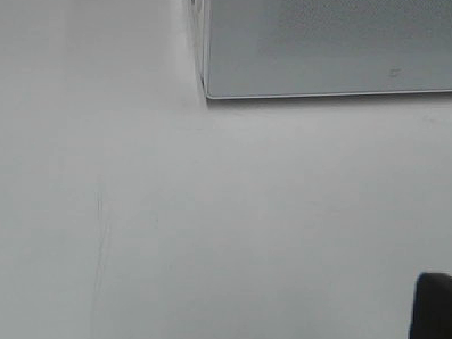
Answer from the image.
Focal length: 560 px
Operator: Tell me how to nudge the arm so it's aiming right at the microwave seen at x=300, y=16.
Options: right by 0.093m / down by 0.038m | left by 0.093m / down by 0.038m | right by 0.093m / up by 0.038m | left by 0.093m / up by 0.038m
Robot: right by 0.093m / up by 0.038m
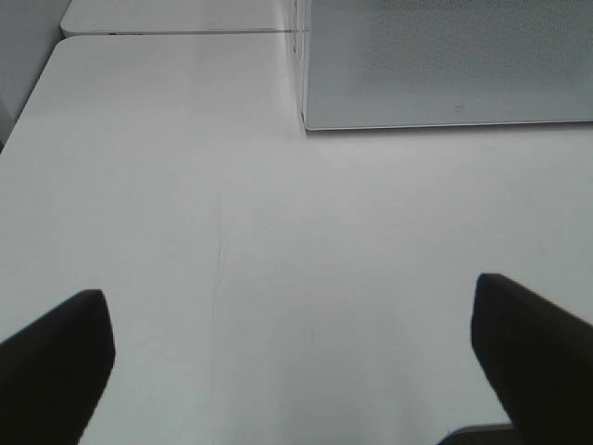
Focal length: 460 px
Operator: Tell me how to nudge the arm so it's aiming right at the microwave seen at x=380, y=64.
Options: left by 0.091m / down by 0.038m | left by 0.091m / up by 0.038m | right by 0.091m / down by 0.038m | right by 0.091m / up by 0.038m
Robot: right by 0.091m / up by 0.038m
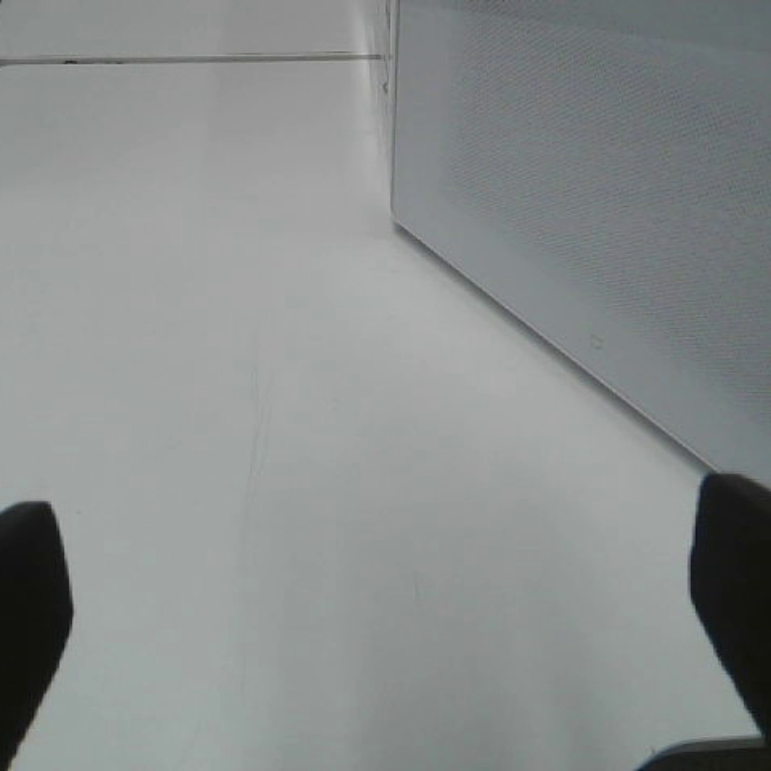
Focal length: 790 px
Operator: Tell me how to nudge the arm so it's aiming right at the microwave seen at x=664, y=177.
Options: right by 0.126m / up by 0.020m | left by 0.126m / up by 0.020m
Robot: right by 0.126m / up by 0.020m
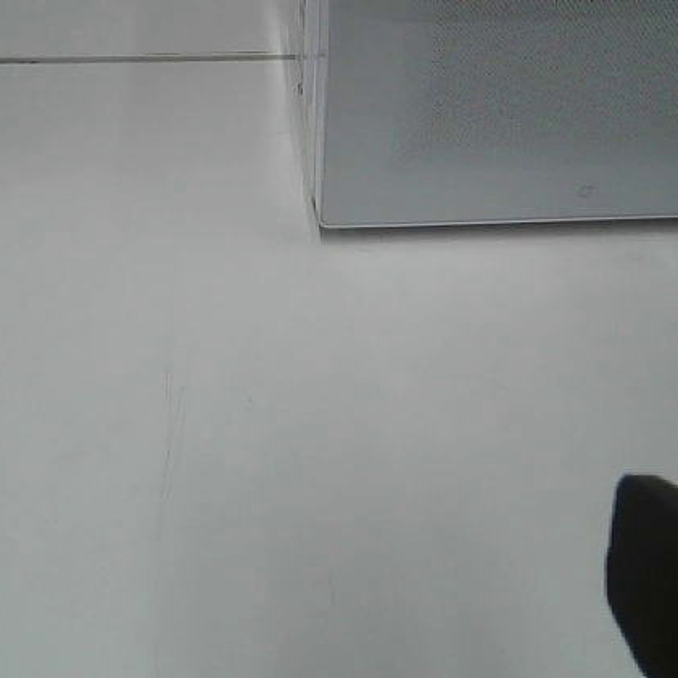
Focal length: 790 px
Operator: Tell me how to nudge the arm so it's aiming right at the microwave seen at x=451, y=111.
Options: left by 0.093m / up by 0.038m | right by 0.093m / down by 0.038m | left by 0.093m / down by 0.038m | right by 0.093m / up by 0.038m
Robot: right by 0.093m / up by 0.038m
